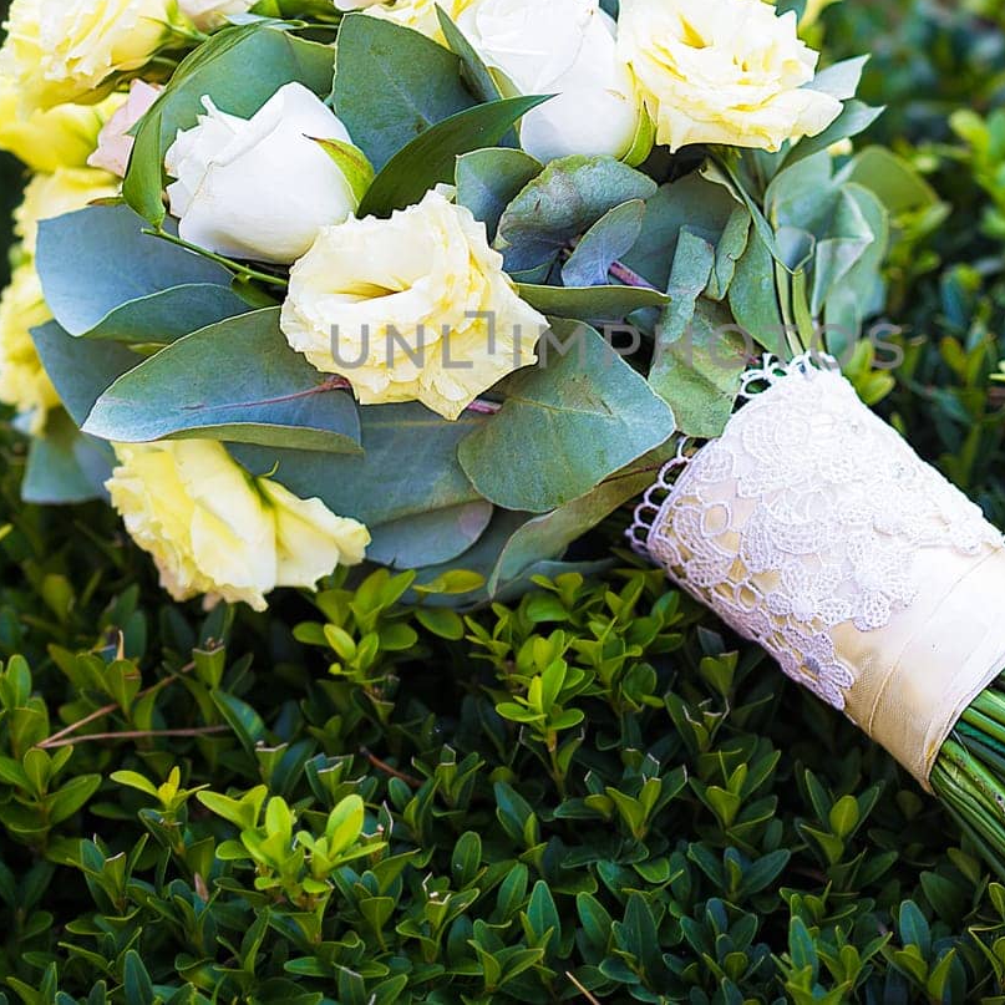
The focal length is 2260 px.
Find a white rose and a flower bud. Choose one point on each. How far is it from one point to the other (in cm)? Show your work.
White rose: at (719, 65), depth: about 55.5 cm
Flower bud: at (260, 178), depth: about 53.9 cm
Difference in the image plane: about 11.4 cm
Depth difference = 55.5 - 53.9 = 1.6 cm
Straight-line distance = sqrt(difference in the image plane^2 + depth difference^2) = sqrt(11.4^2 + 1.6^2) = 11.5 cm
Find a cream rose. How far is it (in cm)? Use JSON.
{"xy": [410, 308], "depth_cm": 52.4}
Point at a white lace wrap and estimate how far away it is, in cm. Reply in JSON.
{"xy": [848, 559], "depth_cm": 57.4}
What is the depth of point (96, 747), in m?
0.62
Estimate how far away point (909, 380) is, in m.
0.69
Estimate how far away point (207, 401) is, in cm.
56.3
